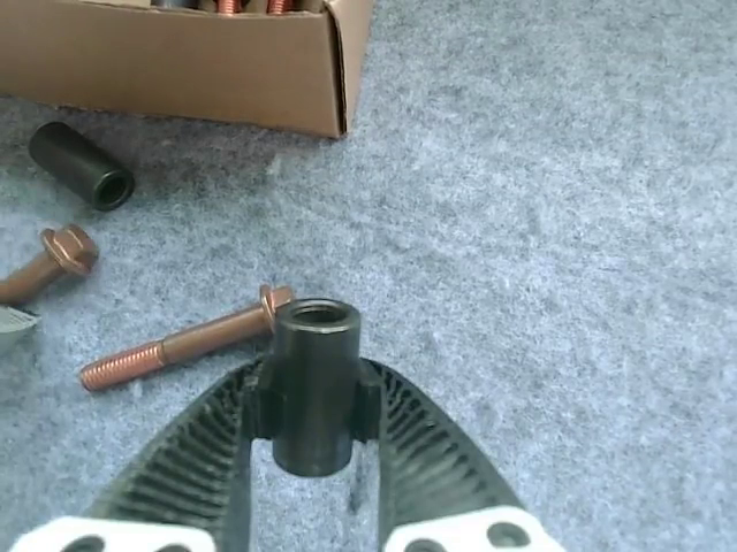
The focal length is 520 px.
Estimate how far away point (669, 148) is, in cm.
19.9
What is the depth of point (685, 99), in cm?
20.4
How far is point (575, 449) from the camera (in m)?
0.171
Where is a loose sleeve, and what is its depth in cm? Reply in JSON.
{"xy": [81, 165], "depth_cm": 18.4}
